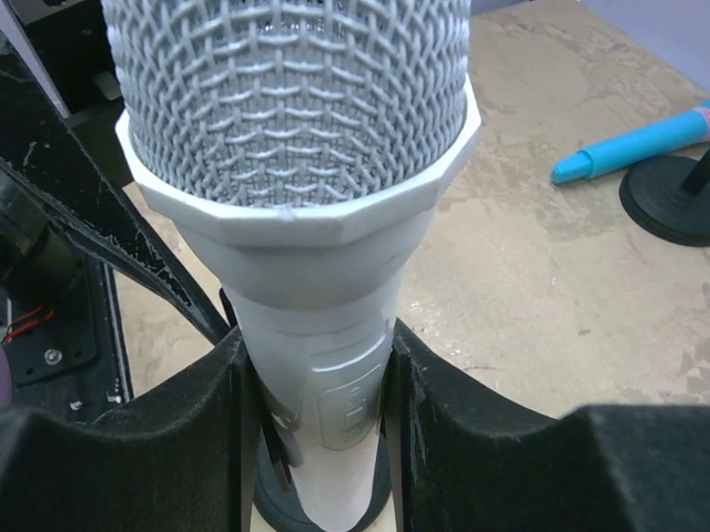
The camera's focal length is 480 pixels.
Estimate the distance from the camera to the point at (489, 487). Report lengths in cm.

around 5.4 cm

Please estimate how far the point at (58, 248) lies from the point at (680, 106). Report lengths in cm.

around 68.0 cm

Depth reading at the point at (595, 84)? Report lengths in cm.

around 60.6 cm

Can you tell me whether the point at (58, 248) or the point at (334, 423) is closer to the camera?

the point at (334, 423)

what is distance of the point at (486, 184) to the camera
Report lengths in cm.

around 51.2 cm

